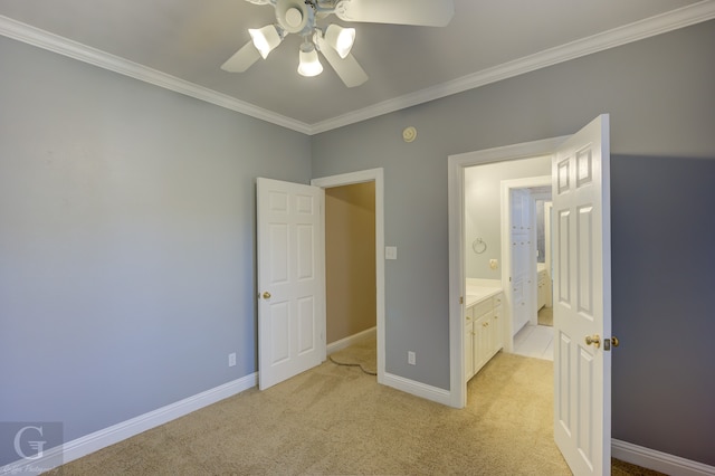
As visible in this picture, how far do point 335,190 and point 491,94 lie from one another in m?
2.13

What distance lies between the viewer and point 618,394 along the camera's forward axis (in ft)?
6.51

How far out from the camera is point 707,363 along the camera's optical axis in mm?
1751

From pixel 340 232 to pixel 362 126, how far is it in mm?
1450

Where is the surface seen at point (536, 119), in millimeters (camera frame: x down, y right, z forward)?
(-868, 1308, 2254)

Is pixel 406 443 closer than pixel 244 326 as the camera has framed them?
Yes

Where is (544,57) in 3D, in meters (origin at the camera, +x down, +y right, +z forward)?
(-1.27, 1.32, 2.18)

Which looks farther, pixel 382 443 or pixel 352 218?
pixel 352 218

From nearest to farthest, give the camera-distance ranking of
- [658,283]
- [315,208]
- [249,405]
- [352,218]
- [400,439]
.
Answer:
[658,283] → [400,439] → [249,405] → [315,208] → [352,218]

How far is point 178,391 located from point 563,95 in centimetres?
369

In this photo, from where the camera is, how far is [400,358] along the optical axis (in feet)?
9.66

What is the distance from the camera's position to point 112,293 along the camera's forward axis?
2193mm

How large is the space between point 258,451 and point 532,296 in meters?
4.63

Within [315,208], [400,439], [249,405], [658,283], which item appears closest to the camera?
[658,283]

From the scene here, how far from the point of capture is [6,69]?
72.2 inches

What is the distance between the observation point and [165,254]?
8.09ft

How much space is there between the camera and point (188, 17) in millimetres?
1795

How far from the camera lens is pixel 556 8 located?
1750mm

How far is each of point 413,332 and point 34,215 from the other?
9.44 feet

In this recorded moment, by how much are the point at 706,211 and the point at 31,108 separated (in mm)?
4053

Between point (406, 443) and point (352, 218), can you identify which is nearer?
point (406, 443)

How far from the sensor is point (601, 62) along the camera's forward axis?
2.03 metres

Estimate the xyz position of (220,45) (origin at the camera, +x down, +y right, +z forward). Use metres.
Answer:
(-1.29, -0.92, 2.07)
